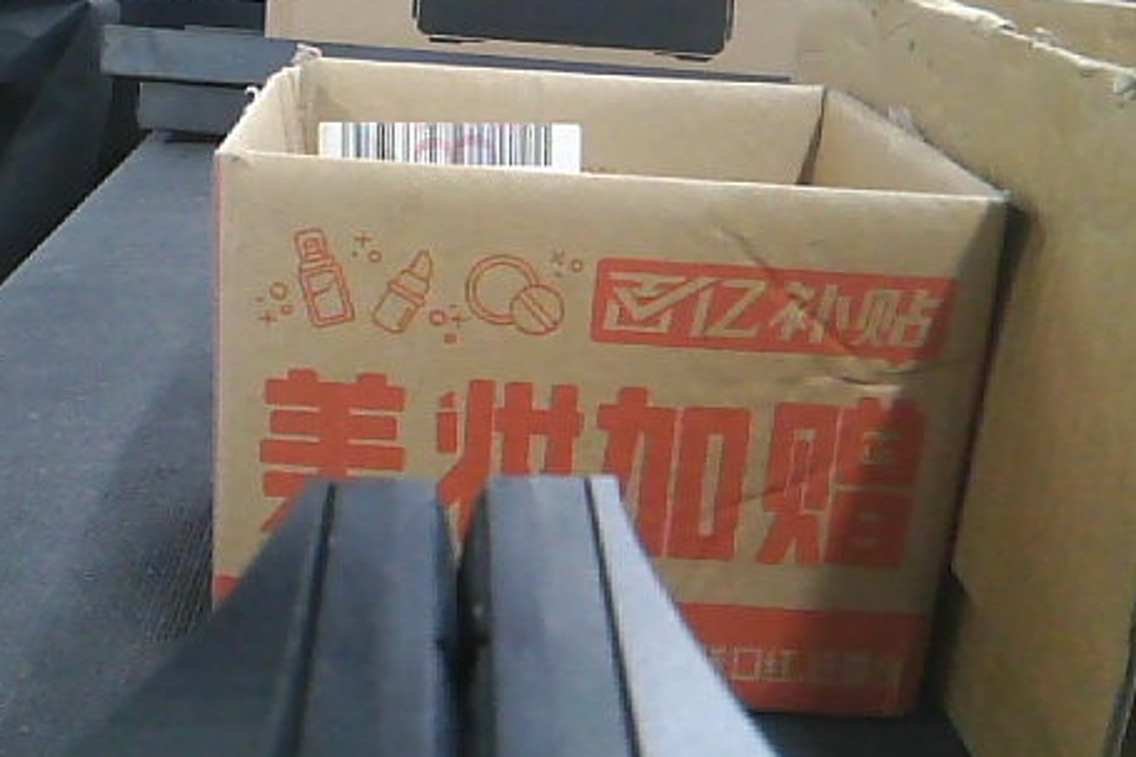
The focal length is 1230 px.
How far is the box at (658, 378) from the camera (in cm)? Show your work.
True size: about 19.8 cm
Edge pixels: (218, 317), (967, 422)
Size in the image = sqrt((967 - 218)^2 + (422 - 317)^2) = 756 px
Distance from the camera = focal length * true size / size in the image = 1230 * 19.8 / 756 = 32.2 cm
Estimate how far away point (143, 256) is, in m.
0.69
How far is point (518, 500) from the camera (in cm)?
9.6
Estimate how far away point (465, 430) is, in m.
0.33
